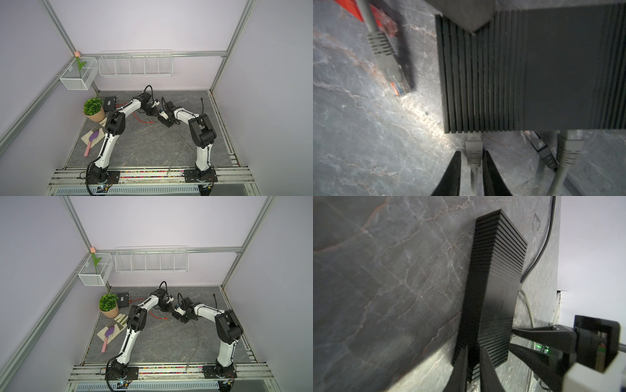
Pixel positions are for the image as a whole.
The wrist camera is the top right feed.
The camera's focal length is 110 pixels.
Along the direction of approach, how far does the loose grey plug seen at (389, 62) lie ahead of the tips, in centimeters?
2.0 centimeters

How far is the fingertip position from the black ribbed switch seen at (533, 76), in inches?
3.0 inches

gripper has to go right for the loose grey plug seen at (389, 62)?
No

